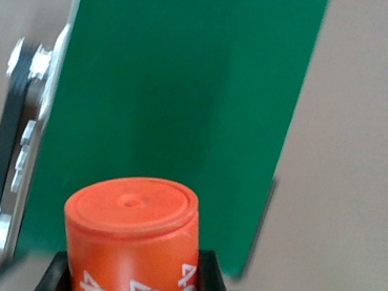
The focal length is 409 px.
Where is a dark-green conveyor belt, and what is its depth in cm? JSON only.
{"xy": [211, 20], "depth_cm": 23.6}
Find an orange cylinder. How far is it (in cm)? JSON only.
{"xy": [133, 272], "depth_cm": 12.6}
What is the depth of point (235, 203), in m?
0.26
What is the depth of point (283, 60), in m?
0.25
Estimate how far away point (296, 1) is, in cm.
24.5
